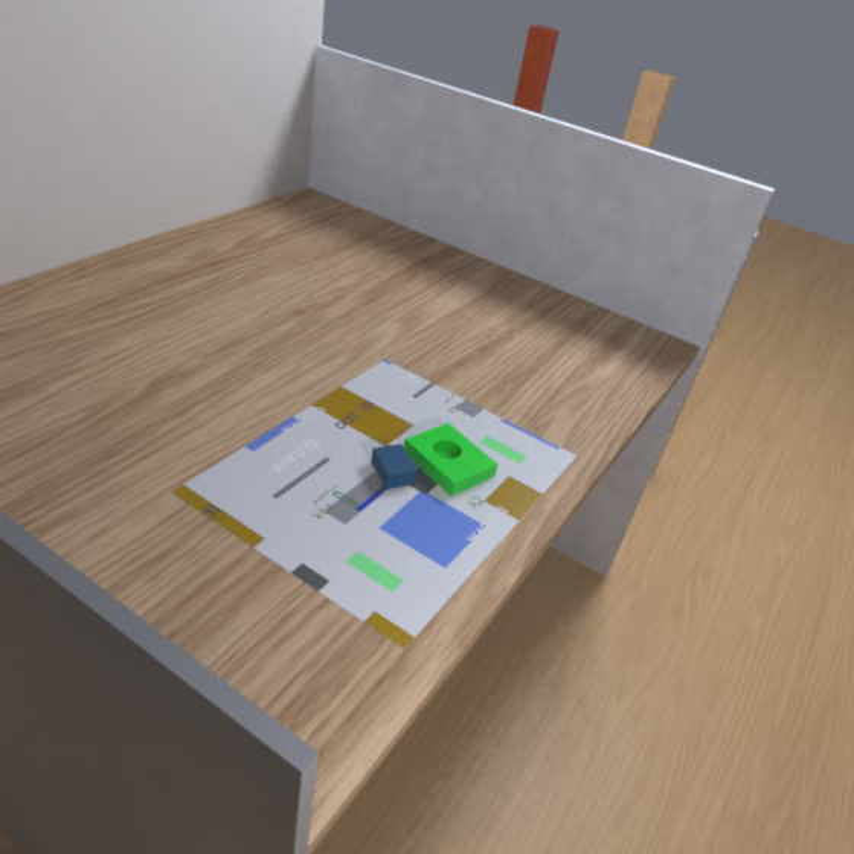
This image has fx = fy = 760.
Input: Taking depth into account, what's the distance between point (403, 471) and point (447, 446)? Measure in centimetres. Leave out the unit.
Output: 11.7
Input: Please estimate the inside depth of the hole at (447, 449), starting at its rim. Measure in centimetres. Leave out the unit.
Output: 1.6
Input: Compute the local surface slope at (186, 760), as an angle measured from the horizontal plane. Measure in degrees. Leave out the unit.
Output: 90
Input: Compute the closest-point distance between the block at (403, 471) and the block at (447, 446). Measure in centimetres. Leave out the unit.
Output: 1.4
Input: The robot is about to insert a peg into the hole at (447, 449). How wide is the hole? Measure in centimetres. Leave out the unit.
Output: 4.6
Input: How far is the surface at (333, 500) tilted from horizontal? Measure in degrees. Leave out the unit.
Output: 0
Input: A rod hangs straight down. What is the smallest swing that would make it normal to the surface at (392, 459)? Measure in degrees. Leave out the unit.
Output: 0
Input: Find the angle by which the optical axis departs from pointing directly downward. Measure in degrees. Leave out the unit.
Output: 53
